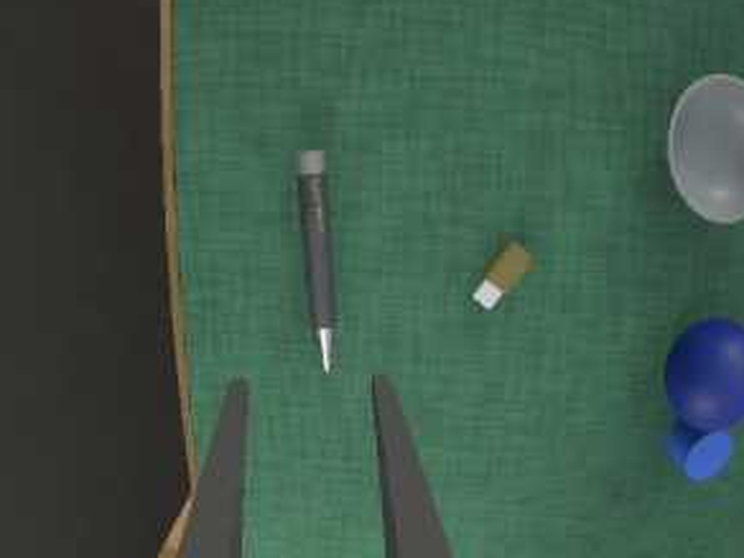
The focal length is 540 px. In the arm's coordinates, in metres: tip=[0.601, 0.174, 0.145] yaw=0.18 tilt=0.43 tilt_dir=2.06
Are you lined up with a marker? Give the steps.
Marker: pixel (317, 248)
Where the gripper would land: (349, 244)
Offset right in the picture: about -0.018 m
Offset up in the picture: about 0.001 m
Picture right, in the arm's axes = (cos(yaw), sin(yaw)) = (cos(0.18), sin(0.18)) = (0.984, 0.179)
Picture up, in the arm's axes = (-sin(yaw), cos(yaw)) = (-0.179, 0.984)
Move = offset right * picture right + offset up * picture up = -0.018 * (0.984, 0.179) + 0.001 * (-0.179, 0.984) = (-0.018, -0.002) m
Goal = tip + move = (0.601, 0.174) + (-0.018, -0.002) = (0.583, 0.172) m
Distance to move = sqrt((-0.018)^2 + (-0.002)^2) = 0.018 m
Lined up (within 0.02 m)? 0.018 < 0.02, so yes
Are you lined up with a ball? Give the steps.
Ball: pixel (714, 375)
Where the gripper would land: (349, 244)
Offset right in the picture: about 0.224 m
Offset up in the picture: about -0.057 m
Picture right, in the arm's axes = (cos(yaw), sin(yaw)) = (cos(0.18), sin(0.18)) = (0.984, 0.179)
Picture up, in the arm's axes = (-sin(yaw), cos(yaw)) = (-0.179, 0.984)
Move = offset right * picture right + offset up * picture up = 0.224 * (0.984, 0.179) + (-0.057) * (-0.179, 0.984) = (0.231, -0.016) m
Goal = tip + move = (0.601, 0.174) + (0.231, -0.016) = (0.832, 0.158) m
Distance to move = sqrt(0.231^2 + (-0.016)^2) = 0.232 m
Lined up (within 0.02 m)? 0.232 >= 0.02, so no
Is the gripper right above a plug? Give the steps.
Plug: pixel (503, 273)
Where the gripper would land: (349, 244)
Offset right in the picture: about 0.092 m
Offset up in the picture: about -0.013 m
Picture right, in the arm's axes = (cos(yaw), sin(yaw)) = (cos(0.18), sin(0.18)) = (0.984, 0.179)
Picture up, in the arm's axes = (-sin(yaw), cos(yaw)) = (-0.179, 0.984)
Move = offset right * picture right + offset up * picture up = 0.092 * (0.984, 0.179) + (-0.013) * (-0.179, 0.984) = (0.093, 0.004) m
Goal = tip + move = (0.601, 0.174) + (0.093, 0.004) = (0.694, 0.178) m
Distance to move = sqrt(0.093^2 + 0.004^2) = 0.093 m
Lined up (within 0.02 m)? 0.093 >= 0.02, so no
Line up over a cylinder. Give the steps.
Cylinder: pixel (699, 449)
Where the gripper would land: (349, 244)
Offset right in the picture: about 0.255 m
Offset up in the picture: about -0.130 m
Picture right, in the arm's axes = (cos(yaw), sin(yaw)) = (cos(0.18), sin(0.18)) = (0.984, 0.179)
Picture up, in the arm's axes = (-sin(yaw), cos(yaw)) = (-0.179, 0.984)
Move = offset right * picture right + offset up * picture up = 0.255 * (0.984, 0.179) + (-0.130) * (-0.179, 0.984) = (0.274, -0.082) m
Goal = tip + move = (0.601, 0.174) + (0.274, -0.082) = (0.875, 0.092) m
Distance to move = sqrt(0.274^2 + (-0.082)^2) = 0.286 m
Lined up already (within 0.02 m)? 0.286 >= 0.02, so no
